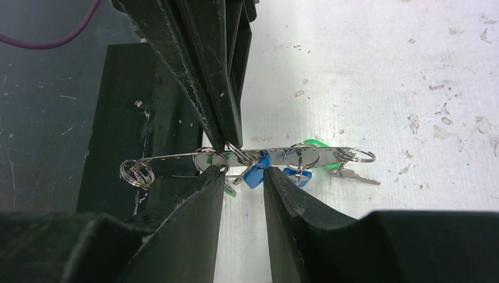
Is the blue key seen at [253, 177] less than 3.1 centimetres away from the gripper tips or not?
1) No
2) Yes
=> 2
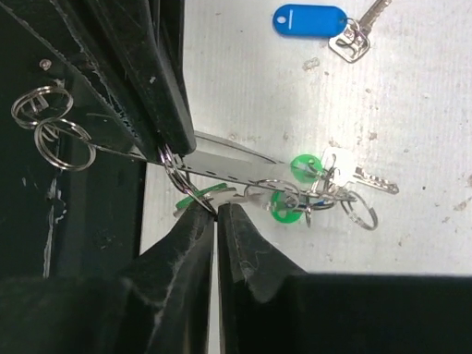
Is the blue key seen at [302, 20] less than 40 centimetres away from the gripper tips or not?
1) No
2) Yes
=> 2
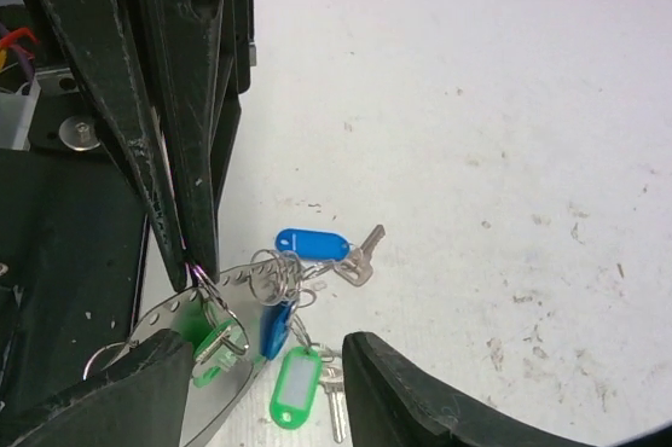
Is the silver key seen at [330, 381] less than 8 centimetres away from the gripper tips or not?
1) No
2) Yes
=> 1
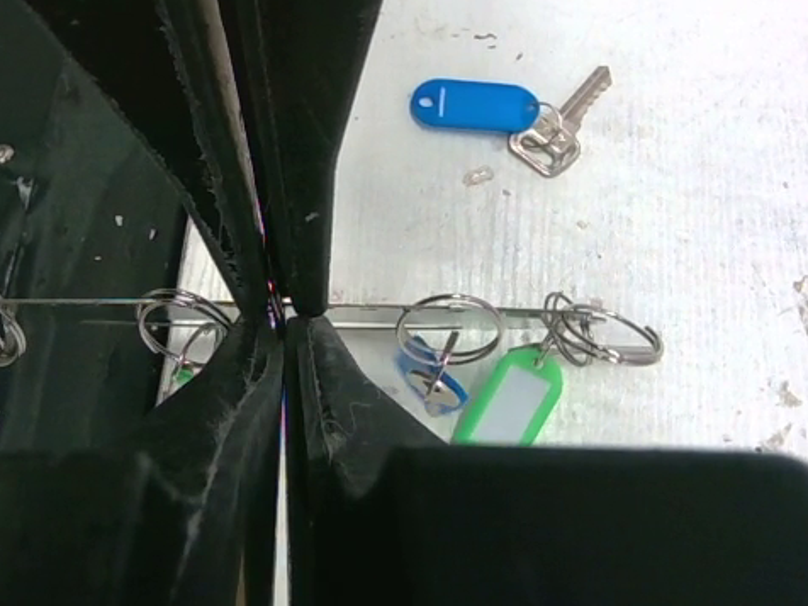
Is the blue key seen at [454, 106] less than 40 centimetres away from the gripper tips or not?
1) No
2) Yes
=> 2
